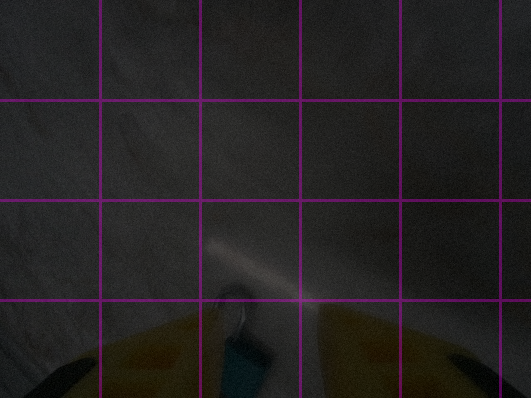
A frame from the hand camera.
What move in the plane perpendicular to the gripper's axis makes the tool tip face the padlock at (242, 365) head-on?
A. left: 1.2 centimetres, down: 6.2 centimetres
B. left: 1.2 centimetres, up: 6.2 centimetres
A.
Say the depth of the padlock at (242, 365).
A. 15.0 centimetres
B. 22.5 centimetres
A.
